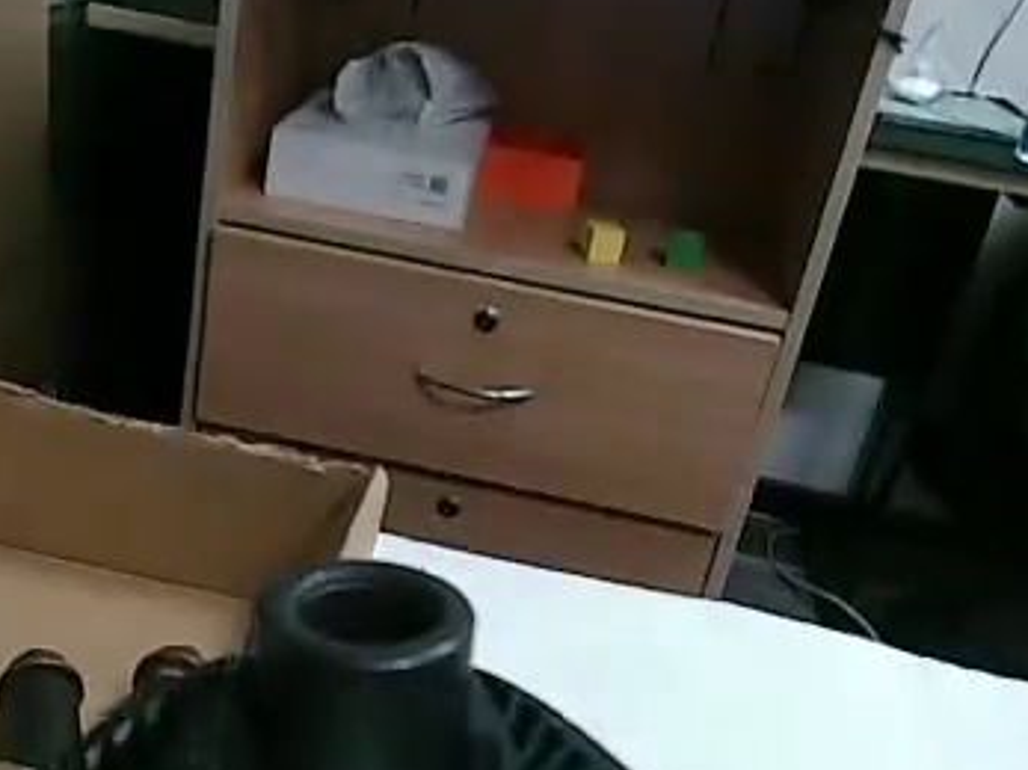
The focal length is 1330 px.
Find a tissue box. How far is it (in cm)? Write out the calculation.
Location: (389, 170)
Edges: (270, 145), (475, 176)
Size in the image = √((475 − 270)² + (176 − 145)²) = 207 px
Physical size ≈ 21.3 cm
Depth = focal length × physical size / size in the image = 1330 × 21.3 / 207 = 136.9 cm
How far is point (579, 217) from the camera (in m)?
1.475
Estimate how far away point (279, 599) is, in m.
0.123
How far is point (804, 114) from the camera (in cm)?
135.4
